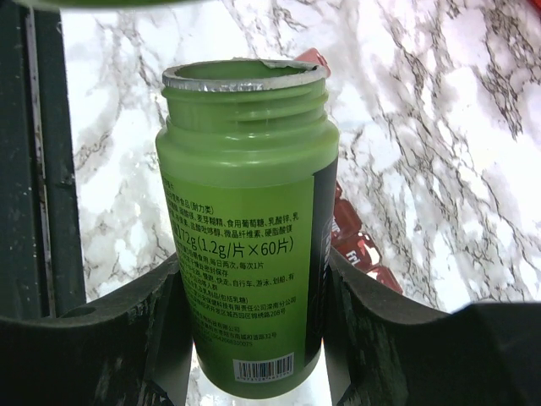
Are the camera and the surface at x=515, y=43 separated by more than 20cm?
yes
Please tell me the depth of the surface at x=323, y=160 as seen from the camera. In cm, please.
7.8cm or so.
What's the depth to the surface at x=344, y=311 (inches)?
Depth: 3.6in.
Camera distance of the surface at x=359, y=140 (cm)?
That's 28.2cm.
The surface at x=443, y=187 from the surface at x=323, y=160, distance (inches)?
About 9.4in, straight-line.
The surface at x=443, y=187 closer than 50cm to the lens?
yes
